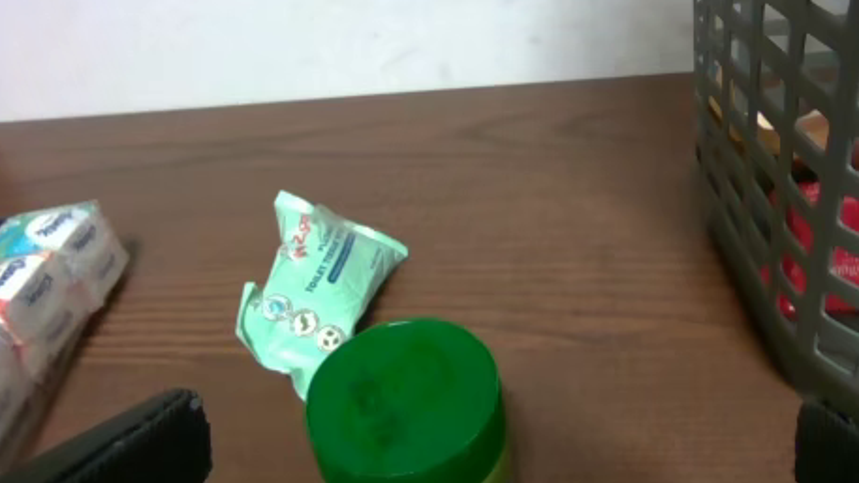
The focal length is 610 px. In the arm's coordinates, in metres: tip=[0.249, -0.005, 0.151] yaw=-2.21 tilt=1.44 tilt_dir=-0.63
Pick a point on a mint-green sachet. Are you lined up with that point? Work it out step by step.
Mint-green sachet: at (337, 258)
Spot straight below the gripper: below the image
Offset right in the image ~ -0.097 m
Offset up in the image ~ 0.203 m
Image right, in the arm's axes = (cos(yaw), sin(yaw)) = (cos(-2.21), sin(-2.21)) = (-0.597, -0.803)
Image up, in the arm's axes = (-sin(yaw), cos(yaw)) = (0.803, -0.597)
Move = offset right * image right + offset up * image up = -0.097 * (-0.597, -0.803) + 0.203 * (0.803, -0.597) = (0.221, -0.043) m
New position = tip + move = (0.249, -0.005) + (0.221, -0.043) = (0.470, -0.048) m
Length of the move = sqrt(0.221**2 + (-0.043)**2) = 0.225 m
Lined up (within 0.02 m)? 0.225 >= 0.02, so no
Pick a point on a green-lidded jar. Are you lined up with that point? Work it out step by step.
Green-lidded jar: at (405, 399)
Spot straight below the gripper: below the image
Offset right in the image ~ -0.036 m
Offset up in the image ~ 0.073 m
Image right, in the arm's axes = (cos(yaw), sin(yaw)) = (cos(-2.21), sin(-2.21)) = (-0.597, -0.803)
Image up, in the arm's axes = (-sin(yaw), cos(yaw)) = (0.803, -0.597)
Move = offset right * image right + offset up * image up = -0.036 * (-0.597, -0.803) + 0.073 * (0.803, -0.597) = (0.080, -0.015) m
New position = tip + move = (0.249, -0.005) + (0.080, -0.015) = (0.329, -0.020) m
Length of the move = sqrt(0.080**2 + (-0.015)**2) = 0.081 m
Lined up (within 0.02 m)? 0.081 >= 0.02, so no
